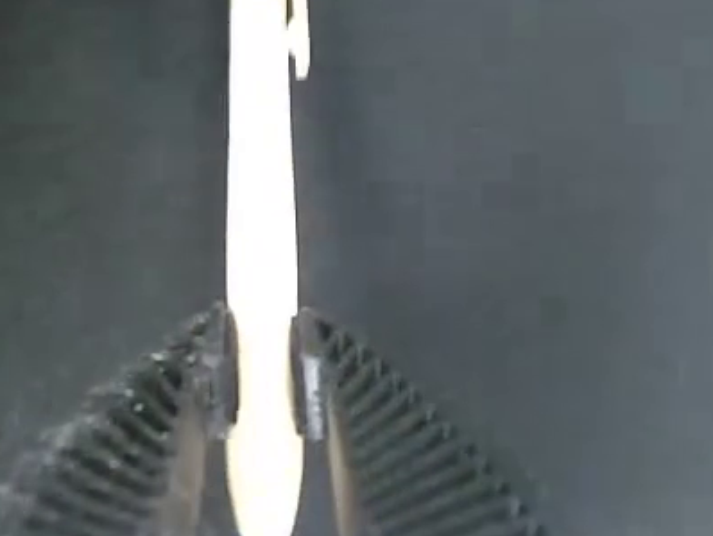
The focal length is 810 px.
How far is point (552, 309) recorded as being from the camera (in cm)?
23.4

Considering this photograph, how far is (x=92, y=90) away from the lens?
0.599 feet

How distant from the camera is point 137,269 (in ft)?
0.636

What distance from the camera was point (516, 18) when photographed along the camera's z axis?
0.692ft

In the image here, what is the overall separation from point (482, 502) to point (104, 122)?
131mm

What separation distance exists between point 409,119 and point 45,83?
8.8 centimetres

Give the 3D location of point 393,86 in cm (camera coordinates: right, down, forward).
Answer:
(0.9, -4.6, 20.4)

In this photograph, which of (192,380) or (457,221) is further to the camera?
(457,221)

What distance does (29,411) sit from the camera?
193 millimetres

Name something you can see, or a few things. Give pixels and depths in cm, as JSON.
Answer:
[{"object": "pale yellow pen", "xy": [264, 167], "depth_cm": 15.1}]

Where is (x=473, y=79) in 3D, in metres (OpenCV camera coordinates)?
(0.031, -0.049, 0.211)

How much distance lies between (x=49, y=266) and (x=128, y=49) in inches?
2.10

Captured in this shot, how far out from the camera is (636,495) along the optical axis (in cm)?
25.7

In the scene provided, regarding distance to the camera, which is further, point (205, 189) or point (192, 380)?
point (205, 189)

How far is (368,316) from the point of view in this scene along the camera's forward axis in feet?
0.705

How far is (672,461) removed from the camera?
25.9 centimetres
